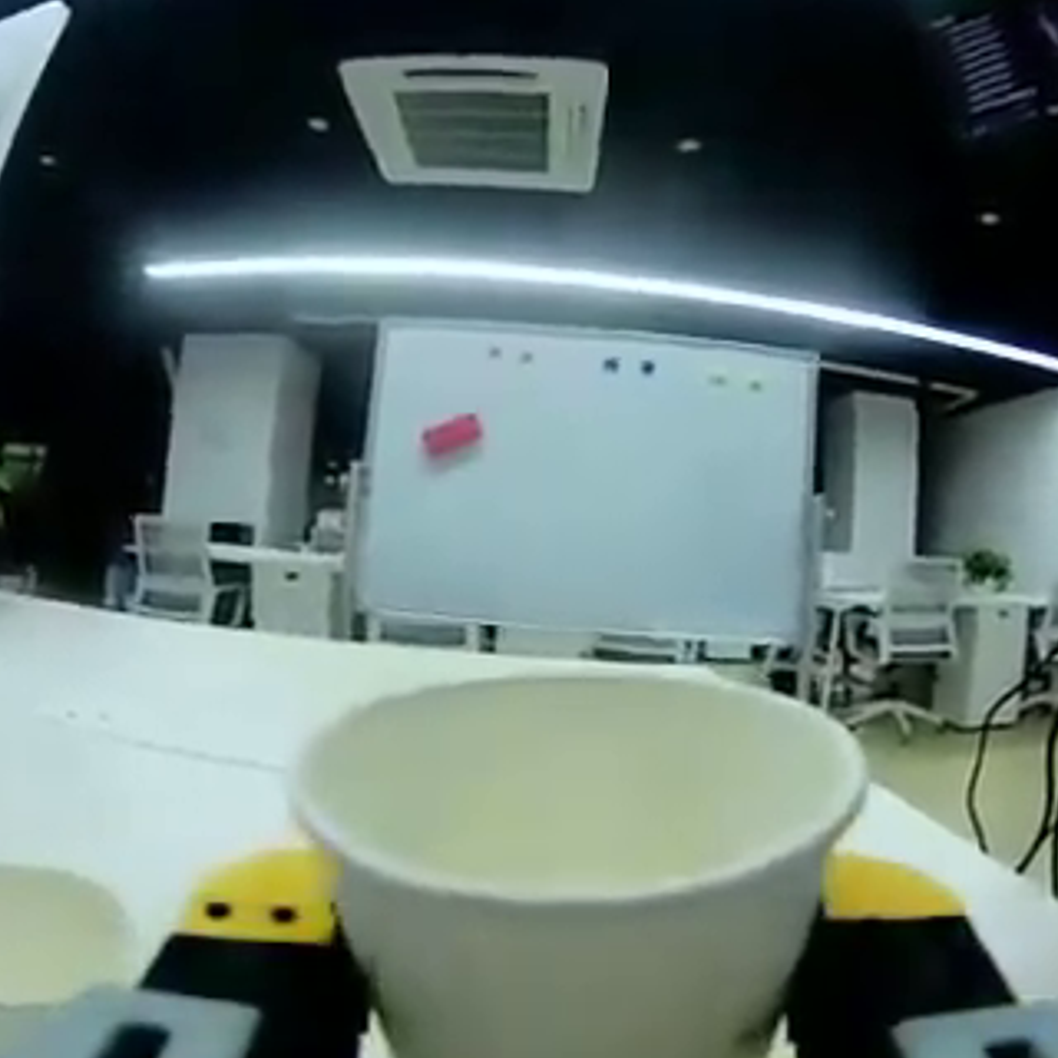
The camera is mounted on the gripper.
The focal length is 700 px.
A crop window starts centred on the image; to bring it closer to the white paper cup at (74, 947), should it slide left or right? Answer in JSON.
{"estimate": "left"}
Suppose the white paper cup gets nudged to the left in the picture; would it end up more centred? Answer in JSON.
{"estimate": "no"}
